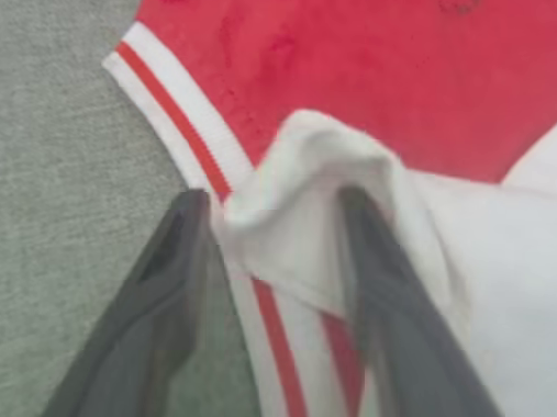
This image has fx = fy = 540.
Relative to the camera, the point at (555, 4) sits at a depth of 15.8 cm.
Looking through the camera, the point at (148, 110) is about 12.9 cm away.
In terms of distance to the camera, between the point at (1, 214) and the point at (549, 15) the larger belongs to the point at (549, 15).
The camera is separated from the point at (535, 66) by 14.8 cm.
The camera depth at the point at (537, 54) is 15.0 cm.
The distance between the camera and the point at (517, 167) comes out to 12.8 cm.
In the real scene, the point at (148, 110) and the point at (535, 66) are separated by 10.7 cm, point to point.
